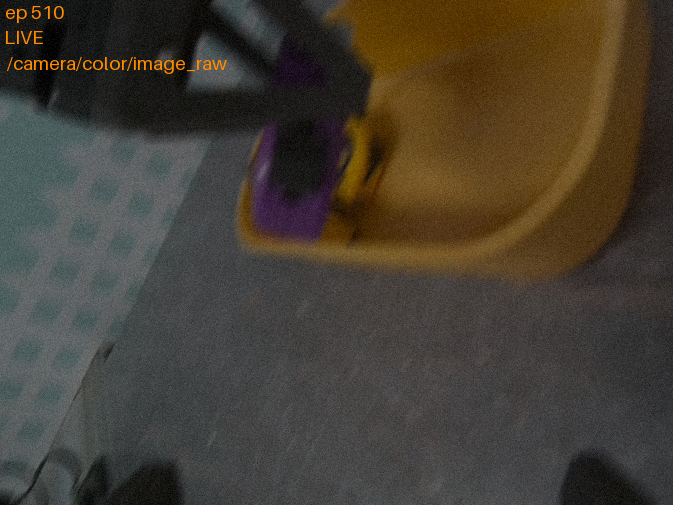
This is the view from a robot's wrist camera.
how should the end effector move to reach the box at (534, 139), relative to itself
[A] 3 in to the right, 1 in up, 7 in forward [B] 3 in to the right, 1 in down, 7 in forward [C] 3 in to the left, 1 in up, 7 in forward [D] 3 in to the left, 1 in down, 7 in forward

A

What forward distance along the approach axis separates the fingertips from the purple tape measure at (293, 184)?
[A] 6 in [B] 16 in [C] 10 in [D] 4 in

D

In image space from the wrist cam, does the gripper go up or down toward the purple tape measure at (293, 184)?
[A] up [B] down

A

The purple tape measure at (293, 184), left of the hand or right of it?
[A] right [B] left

B

